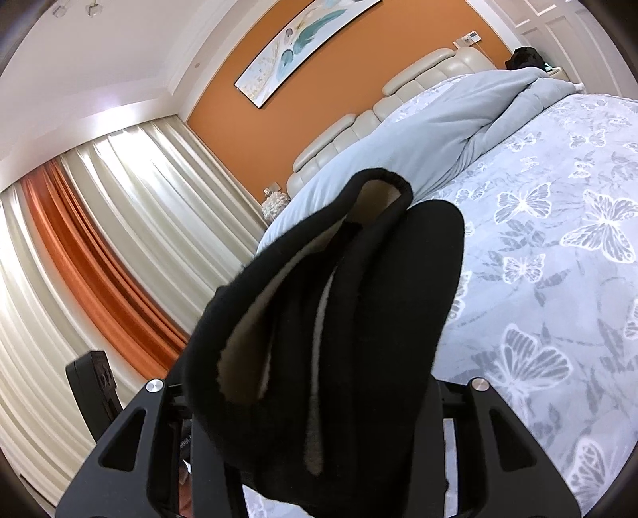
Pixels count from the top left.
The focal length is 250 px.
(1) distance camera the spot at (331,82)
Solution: 4.9 feet.
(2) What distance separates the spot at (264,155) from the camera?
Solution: 6.8 feet.
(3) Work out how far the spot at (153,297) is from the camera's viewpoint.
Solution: 4.3 feet.
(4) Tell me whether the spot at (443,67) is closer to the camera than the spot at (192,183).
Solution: Yes.
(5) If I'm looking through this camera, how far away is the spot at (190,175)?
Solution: 6.3 feet.
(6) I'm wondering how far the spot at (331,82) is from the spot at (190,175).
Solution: 4.8 feet.
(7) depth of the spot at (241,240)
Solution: 6.8 feet.
